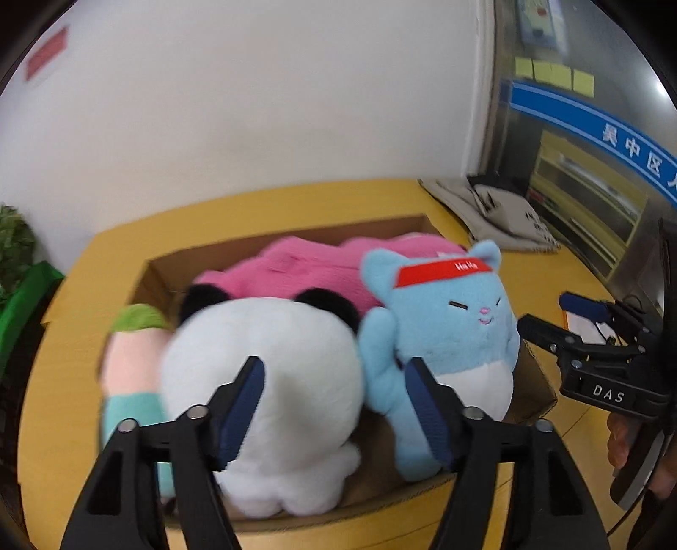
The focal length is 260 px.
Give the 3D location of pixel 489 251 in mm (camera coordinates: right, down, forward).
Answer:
(143, -39, 210)

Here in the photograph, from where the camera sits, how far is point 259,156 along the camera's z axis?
61.9cm

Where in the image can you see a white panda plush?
[271,372]

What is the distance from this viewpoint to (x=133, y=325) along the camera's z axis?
0.617 ft

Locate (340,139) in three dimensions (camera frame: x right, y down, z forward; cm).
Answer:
(1.2, -43.3, 64.3)

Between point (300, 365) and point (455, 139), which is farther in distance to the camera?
point (455, 139)

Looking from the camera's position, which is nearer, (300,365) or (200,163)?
(300,365)

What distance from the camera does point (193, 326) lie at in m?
0.154

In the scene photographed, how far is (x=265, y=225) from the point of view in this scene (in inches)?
21.31

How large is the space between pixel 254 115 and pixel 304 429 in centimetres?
69.8

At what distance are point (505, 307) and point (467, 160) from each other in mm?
830

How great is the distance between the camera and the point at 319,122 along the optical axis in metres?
0.593

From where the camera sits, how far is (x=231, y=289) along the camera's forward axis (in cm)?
29.9

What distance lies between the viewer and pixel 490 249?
21.0 centimetres

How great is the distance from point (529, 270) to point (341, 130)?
1.966 ft

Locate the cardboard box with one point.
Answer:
(296, 237)

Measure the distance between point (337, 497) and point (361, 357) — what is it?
4.93 inches

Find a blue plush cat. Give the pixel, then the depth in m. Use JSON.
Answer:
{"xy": [449, 334], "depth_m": 0.170}

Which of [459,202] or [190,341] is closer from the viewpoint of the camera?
[190,341]

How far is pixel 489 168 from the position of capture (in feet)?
2.495

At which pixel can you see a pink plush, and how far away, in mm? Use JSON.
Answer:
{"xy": [296, 271], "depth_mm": 255}
